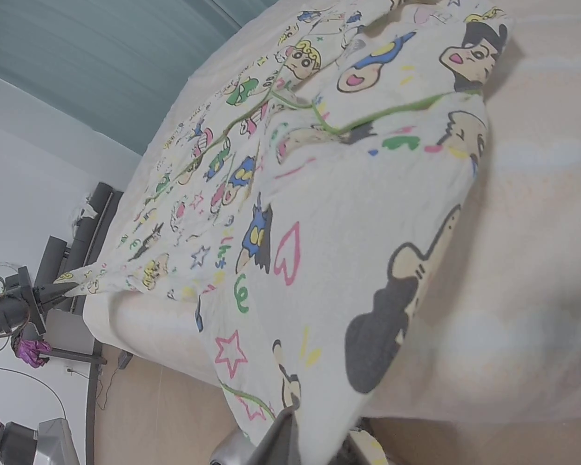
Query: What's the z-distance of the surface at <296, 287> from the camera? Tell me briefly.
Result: From the viewpoint of this photo, the surface at <296, 287> is 8.2 cm away.
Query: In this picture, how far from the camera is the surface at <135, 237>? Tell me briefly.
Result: Looking through the camera, the surface at <135, 237> is about 36.7 cm away.
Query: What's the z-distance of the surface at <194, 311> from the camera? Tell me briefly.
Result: The camera is separated from the surface at <194, 311> by 18.3 cm.
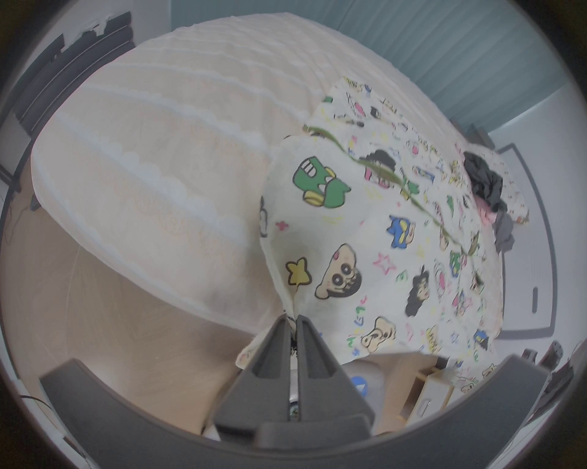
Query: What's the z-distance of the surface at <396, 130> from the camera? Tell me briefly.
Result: From the viewpoint of this photo, the surface at <396, 130> is 22.9 cm away.
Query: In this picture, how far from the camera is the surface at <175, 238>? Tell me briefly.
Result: Looking through the camera, the surface at <175, 238> is about 10.1 cm away.
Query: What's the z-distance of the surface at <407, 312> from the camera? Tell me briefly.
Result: The camera is separated from the surface at <407, 312> by 13.9 cm.
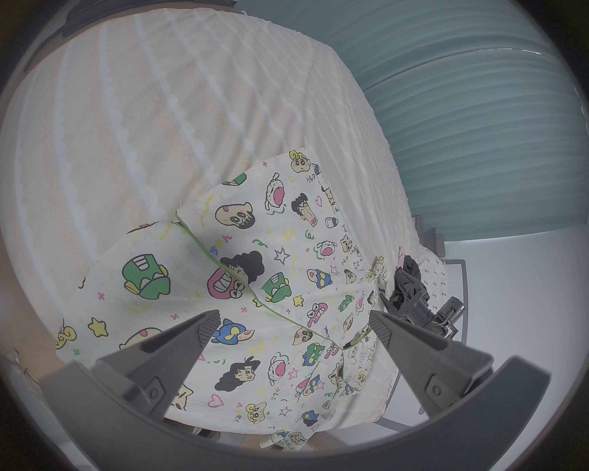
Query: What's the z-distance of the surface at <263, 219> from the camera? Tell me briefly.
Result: From the viewpoint of this photo, the surface at <263, 219> is 21.7 cm away.
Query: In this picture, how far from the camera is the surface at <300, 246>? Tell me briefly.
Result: Looking through the camera, the surface at <300, 246> is about 26.0 cm away.
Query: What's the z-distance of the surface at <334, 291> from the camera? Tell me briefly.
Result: The camera is separated from the surface at <334, 291> by 30.9 cm.
